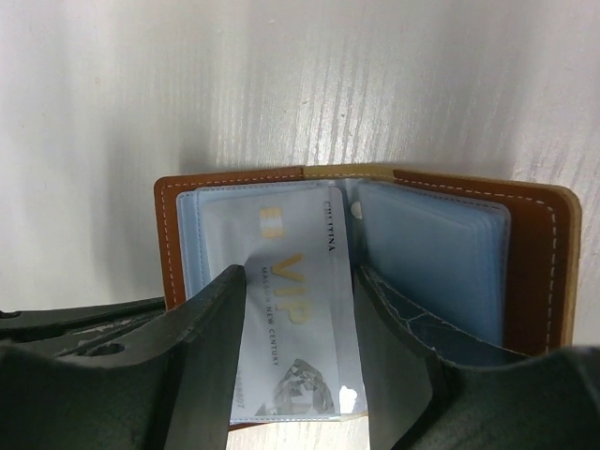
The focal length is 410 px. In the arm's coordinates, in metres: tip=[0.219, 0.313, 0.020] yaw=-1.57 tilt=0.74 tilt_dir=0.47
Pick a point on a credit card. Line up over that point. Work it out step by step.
Credit card: pixel (298, 328)
Spot straight below the gripper: (297, 272)
Offset right in the picture ≈ 0.001 m
Offset up in the picture ≈ -0.021 m
Picture right, in the arm's axes = (cos(yaw), sin(yaw)) = (cos(-1.57), sin(-1.57)) = (0.001, -1.000)
Picture up, in the arm's axes = (-sin(yaw), cos(yaw)) = (1.000, 0.001)
Move = offset right × picture right + offset up × picture up = 0.001 × (0.001, -1.000) + (-0.021) × (1.000, 0.001) = (-0.021, -0.001) m
Target = tip + move = (0.219, 0.313) + (-0.021, -0.001) = (0.198, 0.312) m
Length of the move = √((-0.021)² + (-0.001)²) = 0.021 m
Lined up before moving (within 0.02 m)? 0.021 ≥ 0.02, so no
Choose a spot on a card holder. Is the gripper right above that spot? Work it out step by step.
Card holder: pixel (529, 254)
Spot straight below the gripper: (297, 272)
Offset right in the picture ≈ 0.072 m
Offset up in the picture ≈ 0.020 m
Picture right, in the arm's axes = (cos(yaw), sin(yaw)) = (cos(-1.57), sin(-1.57)) = (0.001, -1.000)
Picture up, in the arm's axes = (-sin(yaw), cos(yaw)) = (1.000, 0.001)
Move = offset right × picture right + offset up × picture up = 0.072 × (0.001, -1.000) + 0.020 × (1.000, 0.001) = (0.020, -0.072) m
Target = tip + move = (0.219, 0.313) + (0.020, -0.072) = (0.239, 0.241) m
Length of the move = √(0.020² + (-0.072)²) = 0.075 m
Lined up (within 0.02 m)? 0.075 ≥ 0.02, so no
